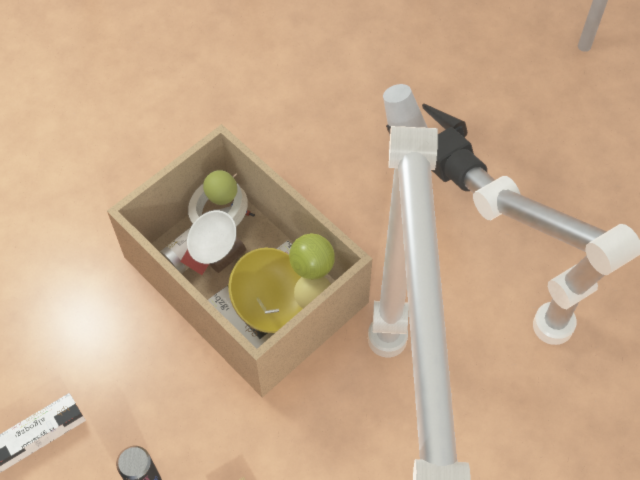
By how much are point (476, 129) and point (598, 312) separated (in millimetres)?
443

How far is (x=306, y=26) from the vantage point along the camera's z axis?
2.119 meters

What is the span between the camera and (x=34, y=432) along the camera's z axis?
1.649 m

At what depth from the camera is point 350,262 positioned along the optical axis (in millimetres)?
1704

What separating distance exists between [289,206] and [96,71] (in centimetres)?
58.7

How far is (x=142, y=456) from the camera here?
1532 millimetres

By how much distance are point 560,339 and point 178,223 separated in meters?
0.730

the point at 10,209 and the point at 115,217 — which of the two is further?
the point at 10,209

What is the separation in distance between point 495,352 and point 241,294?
1.501ft

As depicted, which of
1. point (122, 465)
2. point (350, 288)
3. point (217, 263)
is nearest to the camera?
point (122, 465)

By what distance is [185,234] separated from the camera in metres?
1.811

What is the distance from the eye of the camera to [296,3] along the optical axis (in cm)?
215.0

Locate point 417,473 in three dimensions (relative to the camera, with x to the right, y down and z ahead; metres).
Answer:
(0.104, 0.248, 1.061)

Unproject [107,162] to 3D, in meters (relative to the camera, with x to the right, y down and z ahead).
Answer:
(-0.416, -0.152, 1.954)

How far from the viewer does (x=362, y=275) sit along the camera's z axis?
5.496ft

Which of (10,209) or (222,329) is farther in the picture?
(10,209)

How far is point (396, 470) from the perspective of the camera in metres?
1.655
